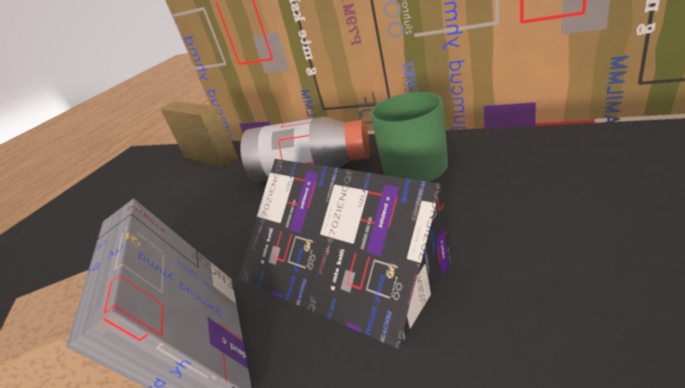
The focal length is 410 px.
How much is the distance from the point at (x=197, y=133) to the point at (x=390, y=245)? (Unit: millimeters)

256

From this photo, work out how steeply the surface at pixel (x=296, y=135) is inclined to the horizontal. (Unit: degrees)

35

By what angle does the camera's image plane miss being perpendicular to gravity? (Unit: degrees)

58

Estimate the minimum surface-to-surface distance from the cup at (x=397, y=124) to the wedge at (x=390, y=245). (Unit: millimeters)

60

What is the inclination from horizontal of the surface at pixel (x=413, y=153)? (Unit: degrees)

89

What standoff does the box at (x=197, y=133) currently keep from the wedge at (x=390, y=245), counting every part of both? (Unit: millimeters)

137

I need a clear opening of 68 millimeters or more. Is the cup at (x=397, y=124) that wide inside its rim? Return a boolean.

False

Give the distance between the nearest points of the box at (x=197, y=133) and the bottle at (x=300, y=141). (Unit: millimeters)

45

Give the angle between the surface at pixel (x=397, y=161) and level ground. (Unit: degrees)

89

